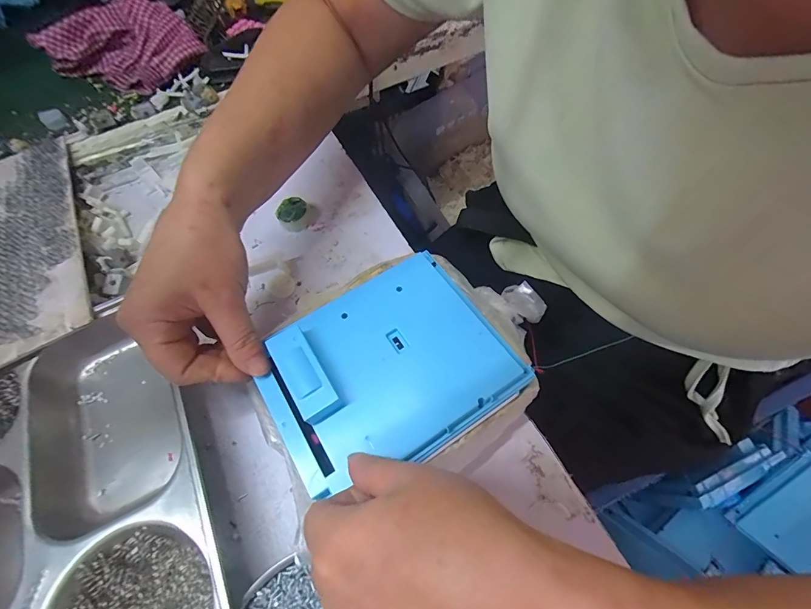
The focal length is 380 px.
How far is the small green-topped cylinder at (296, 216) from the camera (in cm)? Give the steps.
Edge pixels: (279, 203), (311, 226)
Physical size: about 4.0 cm
Size in the image = sqrt((311 - 279)^2 + (226 - 203)^2) = 39 px
Distance from the camera = focal length * physical size / size in the image = 380 * 4.0 / 39 = 39.0 cm
